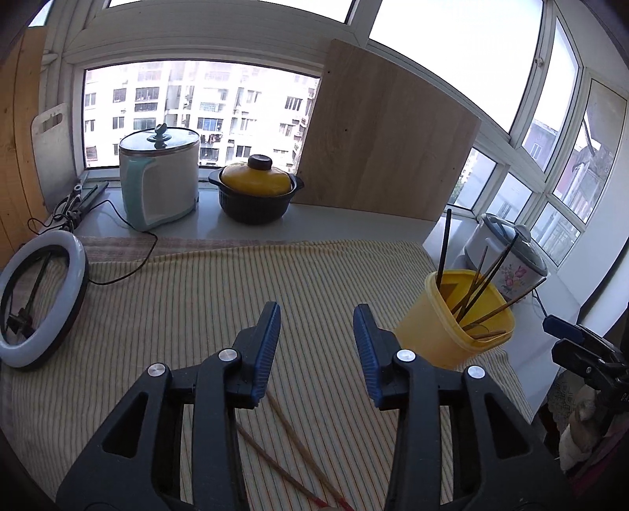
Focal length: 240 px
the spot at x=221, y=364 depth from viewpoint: 7 cm
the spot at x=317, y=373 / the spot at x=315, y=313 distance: 9 cm
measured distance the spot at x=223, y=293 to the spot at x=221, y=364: 27 cm
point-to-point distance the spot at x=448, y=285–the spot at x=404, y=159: 43 cm
